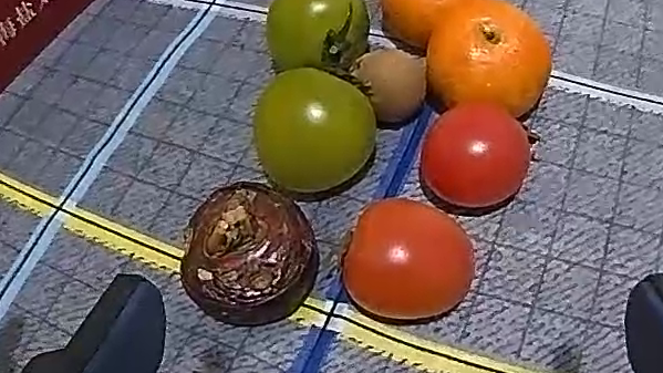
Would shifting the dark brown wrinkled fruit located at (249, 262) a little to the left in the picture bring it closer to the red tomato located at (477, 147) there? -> no
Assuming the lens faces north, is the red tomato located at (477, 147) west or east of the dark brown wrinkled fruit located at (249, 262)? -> east
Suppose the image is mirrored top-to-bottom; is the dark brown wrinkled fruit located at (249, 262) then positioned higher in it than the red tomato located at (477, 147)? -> yes
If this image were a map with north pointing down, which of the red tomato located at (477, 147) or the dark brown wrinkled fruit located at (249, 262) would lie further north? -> the dark brown wrinkled fruit
